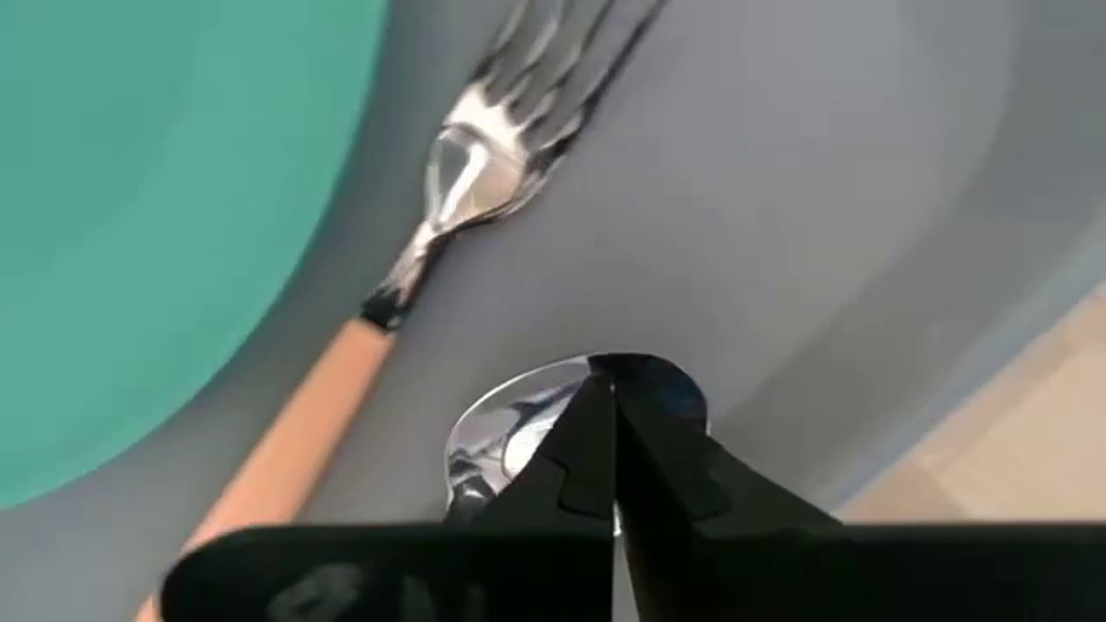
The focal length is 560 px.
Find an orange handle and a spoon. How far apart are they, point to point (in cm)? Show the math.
Orange handle: at (266, 491), depth ≈ 12.5 cm
Spoon: at (505, 424), depth ≈ 13.0 cm
Difference across the image ≈ 5.5 cm
Depth difference = 13.0 - 12.5 = 0.5 cm
Distance = √(difference across the image² + depth difference²) = √(5.5² + 0.5²) = 5.5 cm
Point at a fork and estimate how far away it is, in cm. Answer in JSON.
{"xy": [508, 140], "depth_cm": 11.8}
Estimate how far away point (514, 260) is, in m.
0.124
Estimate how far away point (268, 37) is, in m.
0.102
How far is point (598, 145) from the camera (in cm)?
11.9
